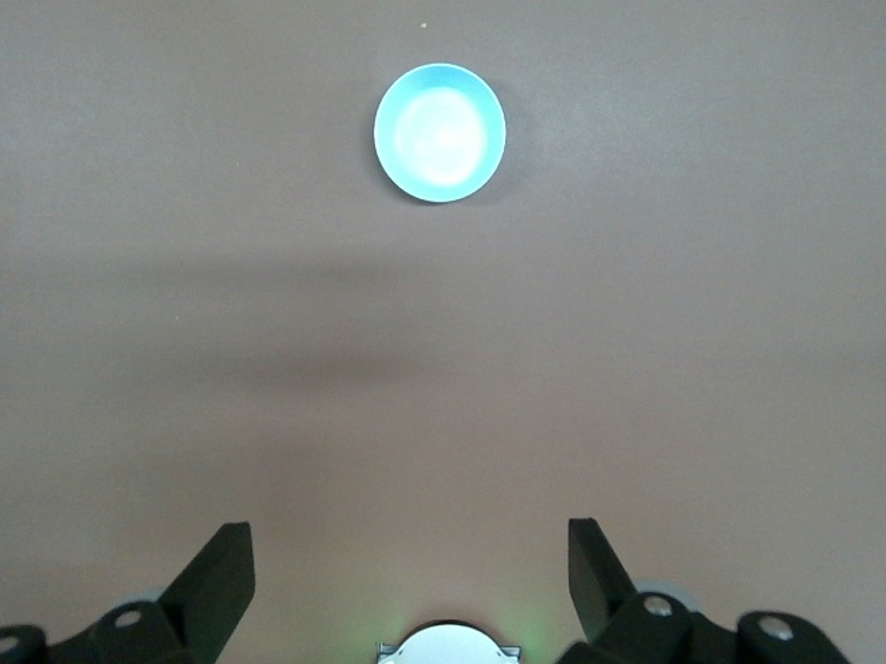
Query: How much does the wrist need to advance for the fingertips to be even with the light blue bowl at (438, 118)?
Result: 0.386 meters
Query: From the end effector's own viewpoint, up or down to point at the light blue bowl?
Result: up
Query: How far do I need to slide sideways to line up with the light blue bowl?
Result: 0.006 meters to the right
